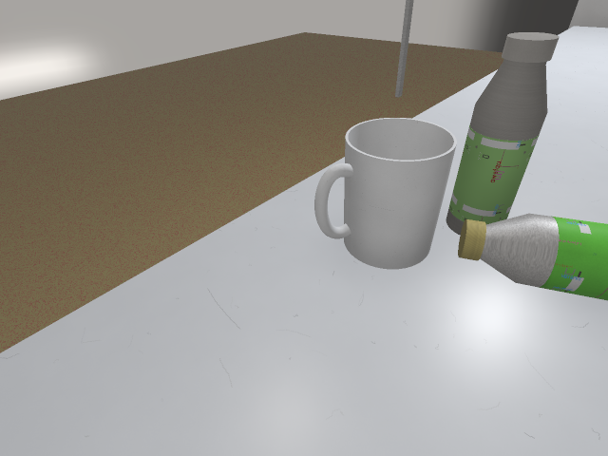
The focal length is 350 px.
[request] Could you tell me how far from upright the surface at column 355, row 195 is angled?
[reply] About 1 degree.
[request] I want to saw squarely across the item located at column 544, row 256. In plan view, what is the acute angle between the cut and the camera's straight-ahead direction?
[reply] About 19 degrees.
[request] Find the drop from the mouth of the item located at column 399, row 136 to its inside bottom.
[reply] About 9.0 cm.
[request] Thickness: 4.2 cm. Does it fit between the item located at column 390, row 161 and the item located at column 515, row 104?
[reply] No.
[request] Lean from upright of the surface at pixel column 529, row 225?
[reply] About 62 degrees.
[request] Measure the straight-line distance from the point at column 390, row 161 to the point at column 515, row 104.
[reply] About 9.8 cm.
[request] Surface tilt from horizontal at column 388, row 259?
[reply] About 89 degrees.
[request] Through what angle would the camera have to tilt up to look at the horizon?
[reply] About 37 degrees.
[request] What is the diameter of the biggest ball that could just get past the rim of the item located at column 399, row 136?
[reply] About 7.4 cm.
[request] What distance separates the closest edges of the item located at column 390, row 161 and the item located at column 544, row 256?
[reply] About 1.9 cm.
